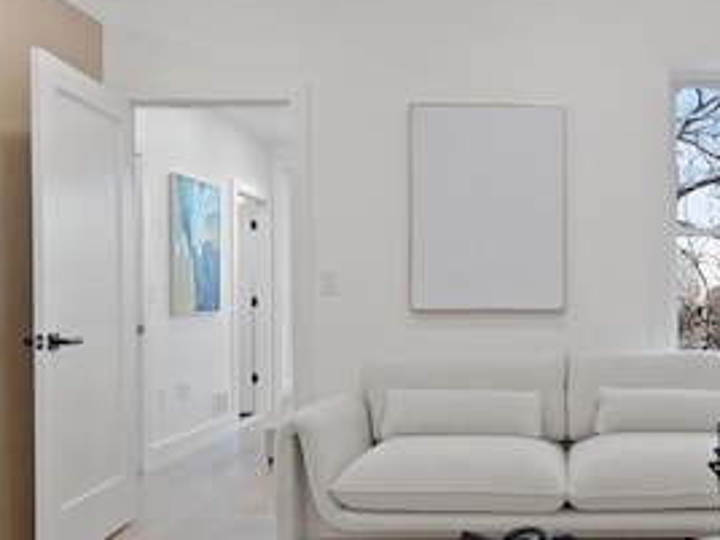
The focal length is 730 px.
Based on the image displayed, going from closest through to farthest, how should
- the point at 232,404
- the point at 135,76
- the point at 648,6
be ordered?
the point at 648,6
the point at 135,76
the point at 232,404

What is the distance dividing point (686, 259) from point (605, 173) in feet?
2.05

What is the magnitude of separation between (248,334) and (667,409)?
4544 mm

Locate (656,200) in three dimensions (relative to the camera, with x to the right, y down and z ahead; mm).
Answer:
(1435, -343, 3322)

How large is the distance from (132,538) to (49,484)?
59 centimetres

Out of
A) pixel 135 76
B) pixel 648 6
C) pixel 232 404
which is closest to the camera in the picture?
pixel 648 6

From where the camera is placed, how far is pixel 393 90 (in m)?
3.65

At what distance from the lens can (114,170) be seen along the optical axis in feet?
12.3

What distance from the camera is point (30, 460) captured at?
3407mm

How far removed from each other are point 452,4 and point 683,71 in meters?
1.18

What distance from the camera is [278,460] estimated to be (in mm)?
2796

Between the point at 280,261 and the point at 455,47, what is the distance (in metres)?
4.15

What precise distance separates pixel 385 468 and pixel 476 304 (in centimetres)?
109

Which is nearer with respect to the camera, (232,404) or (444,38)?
(444,38)

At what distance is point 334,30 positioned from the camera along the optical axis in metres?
3.74

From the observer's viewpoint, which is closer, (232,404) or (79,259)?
(79,259)

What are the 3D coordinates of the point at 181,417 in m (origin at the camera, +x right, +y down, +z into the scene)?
(-1.13, 1.03, 5.51)

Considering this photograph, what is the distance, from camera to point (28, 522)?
3.37m

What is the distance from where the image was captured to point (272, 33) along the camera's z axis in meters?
3.82

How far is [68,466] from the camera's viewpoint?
3242 mm

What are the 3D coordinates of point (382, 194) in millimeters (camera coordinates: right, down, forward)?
(146, -358, 3639)

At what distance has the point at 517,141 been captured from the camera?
11.4 ft
